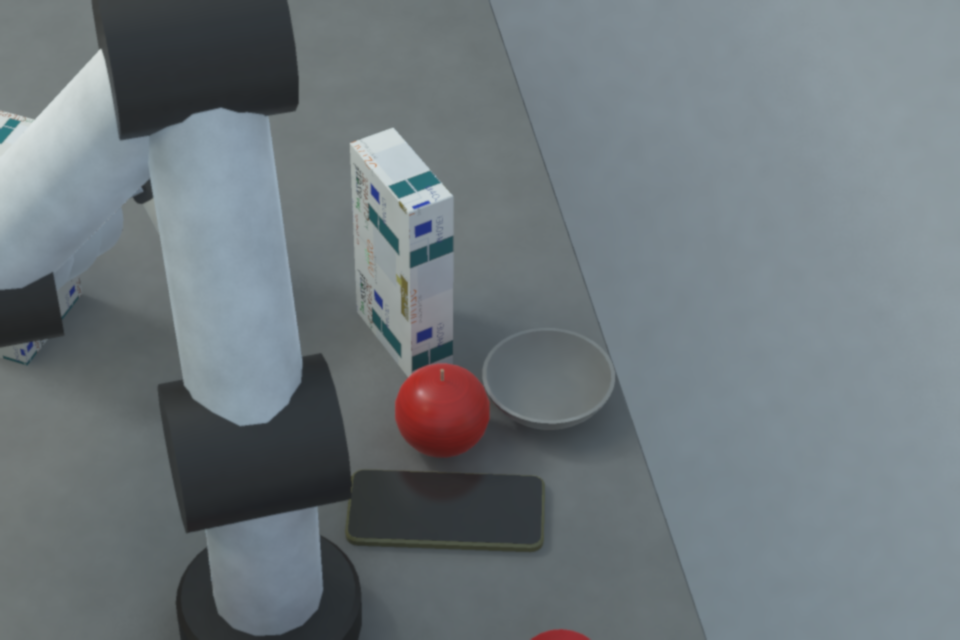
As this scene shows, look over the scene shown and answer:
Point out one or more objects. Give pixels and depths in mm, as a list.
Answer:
- box [402,251]: 1572 mm

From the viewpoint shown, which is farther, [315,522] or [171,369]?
[171,369]

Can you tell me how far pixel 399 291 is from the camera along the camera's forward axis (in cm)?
160.8

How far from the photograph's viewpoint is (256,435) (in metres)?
1.31

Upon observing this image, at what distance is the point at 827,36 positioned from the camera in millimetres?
3079

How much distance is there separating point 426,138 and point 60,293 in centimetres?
36.8

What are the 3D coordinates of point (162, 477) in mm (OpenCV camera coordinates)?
(-237, 118, 1584)

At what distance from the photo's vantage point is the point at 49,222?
51.10 inches

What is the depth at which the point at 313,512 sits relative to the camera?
1392 millimetres

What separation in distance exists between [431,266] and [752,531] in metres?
0.94

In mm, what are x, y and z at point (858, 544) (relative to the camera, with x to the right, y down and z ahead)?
(428, 254, 2399)

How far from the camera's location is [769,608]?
7.652ft

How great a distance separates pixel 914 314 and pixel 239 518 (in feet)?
4.96

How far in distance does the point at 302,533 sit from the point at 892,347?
4.569ft

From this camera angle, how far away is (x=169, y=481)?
1.58 meters

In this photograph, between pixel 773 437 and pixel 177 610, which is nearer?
pixel 177 610

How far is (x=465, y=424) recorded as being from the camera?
5.122ft

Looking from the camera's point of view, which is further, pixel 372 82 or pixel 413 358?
pixel 372 82
